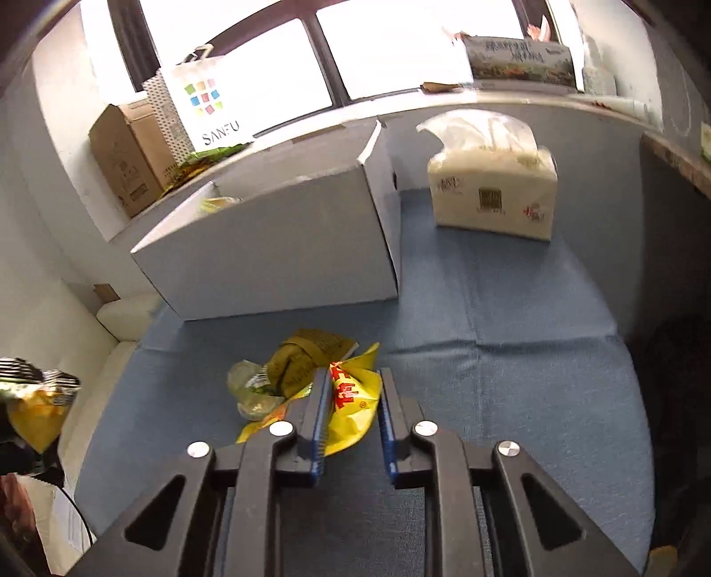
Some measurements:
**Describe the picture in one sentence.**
A gripper reaches toward a yellow wrapper and other small items on a blue-grey cloth, with an open white box and a pack of tissues behind them.

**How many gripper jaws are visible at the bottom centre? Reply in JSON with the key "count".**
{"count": 2}

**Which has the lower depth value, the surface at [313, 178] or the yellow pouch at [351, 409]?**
the yellow pouch at [351, 409]

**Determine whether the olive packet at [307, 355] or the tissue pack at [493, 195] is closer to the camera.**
the olive packet

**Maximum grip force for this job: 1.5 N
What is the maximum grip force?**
1.5 N

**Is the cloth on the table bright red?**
No, it's blue-grey.

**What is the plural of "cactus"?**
Cacti or cactuses

